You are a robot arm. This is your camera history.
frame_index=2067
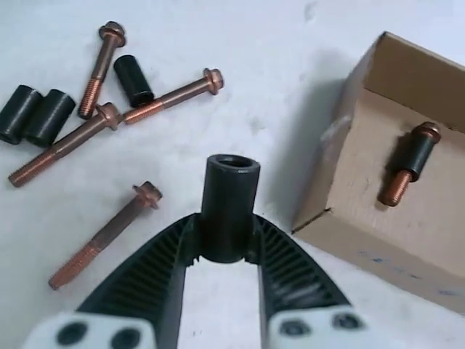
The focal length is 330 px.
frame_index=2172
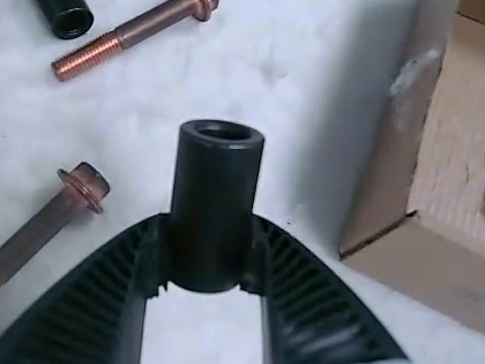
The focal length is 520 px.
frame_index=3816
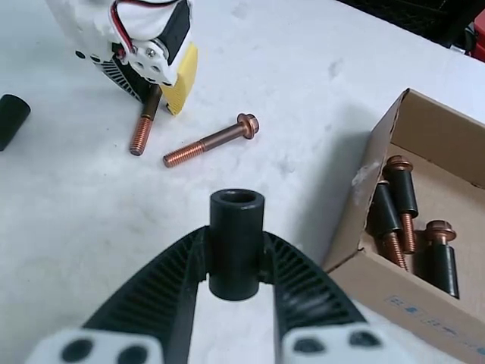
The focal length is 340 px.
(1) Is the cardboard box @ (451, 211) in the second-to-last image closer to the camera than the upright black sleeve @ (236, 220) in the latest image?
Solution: no
